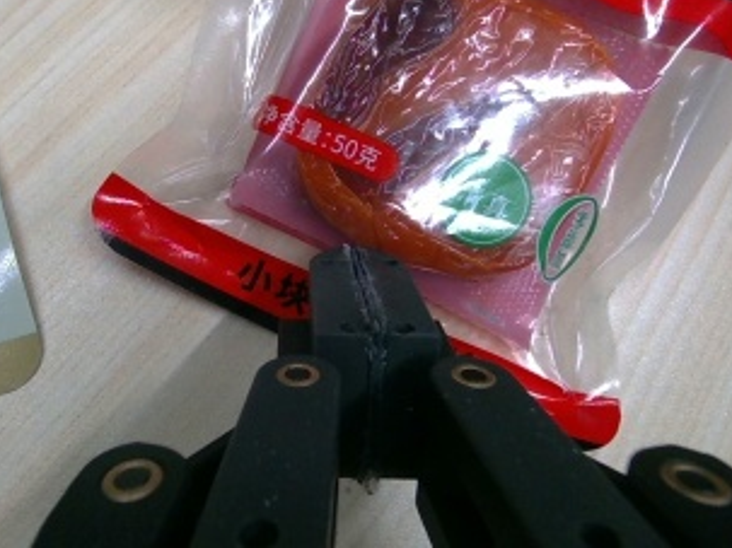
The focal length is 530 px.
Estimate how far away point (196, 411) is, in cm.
10.7
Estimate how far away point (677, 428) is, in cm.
11.7
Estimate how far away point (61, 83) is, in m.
0.125
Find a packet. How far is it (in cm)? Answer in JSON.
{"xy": [472, 119], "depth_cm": 9.8}
